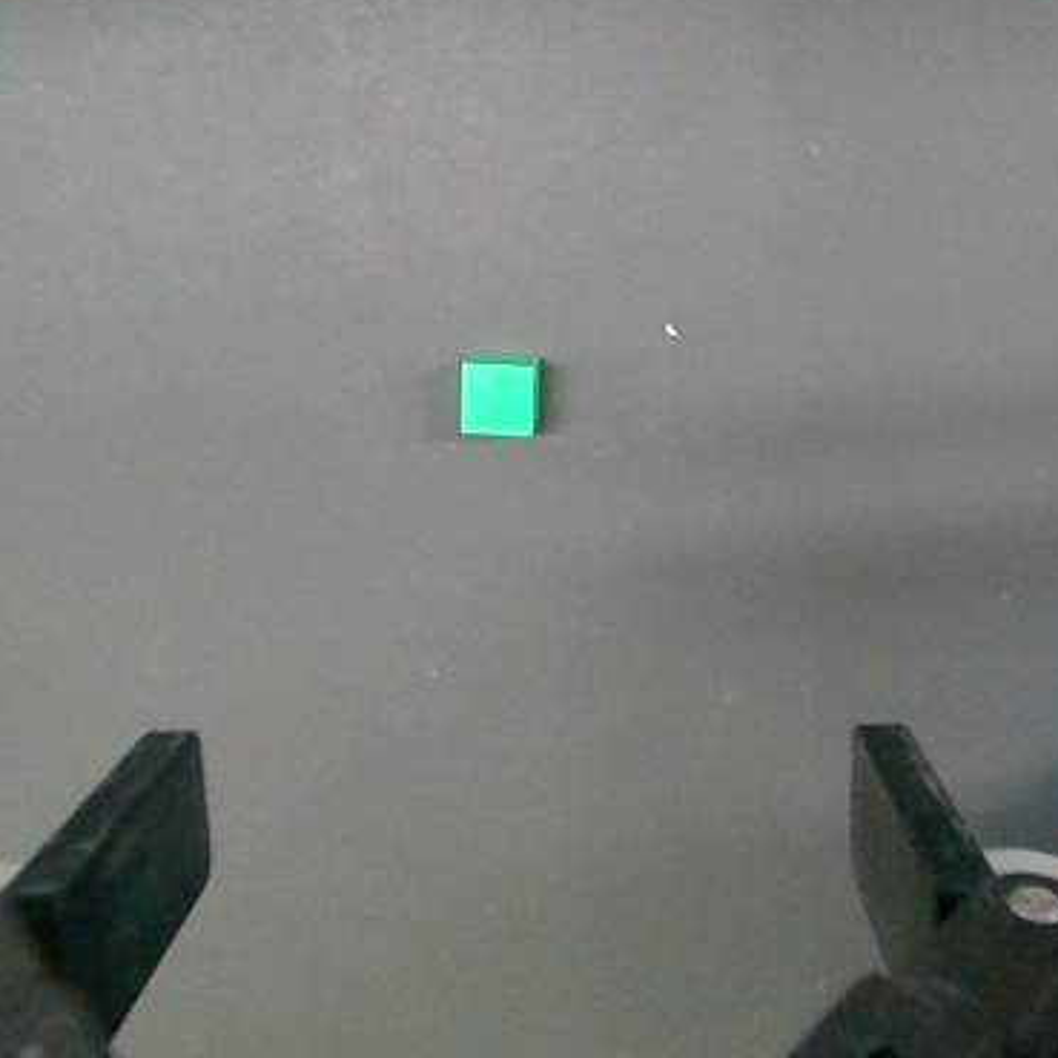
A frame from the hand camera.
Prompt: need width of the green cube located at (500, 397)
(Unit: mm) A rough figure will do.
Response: about 42 mm

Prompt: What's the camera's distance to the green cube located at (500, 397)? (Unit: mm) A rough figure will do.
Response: about 553 mm

